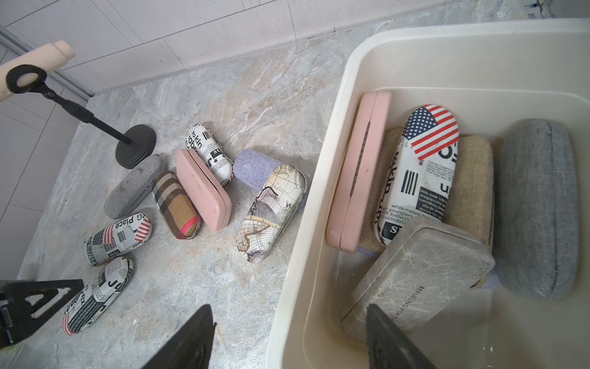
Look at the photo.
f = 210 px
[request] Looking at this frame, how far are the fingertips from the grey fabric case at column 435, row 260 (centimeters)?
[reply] 15.0 centimeters
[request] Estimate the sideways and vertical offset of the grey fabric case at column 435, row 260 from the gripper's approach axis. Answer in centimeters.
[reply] right: 12.6 centimeters, down: 3.7 centimeters
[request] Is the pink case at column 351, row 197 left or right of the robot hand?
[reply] right
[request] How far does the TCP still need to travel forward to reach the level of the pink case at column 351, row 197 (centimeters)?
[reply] 11.0 centimeters
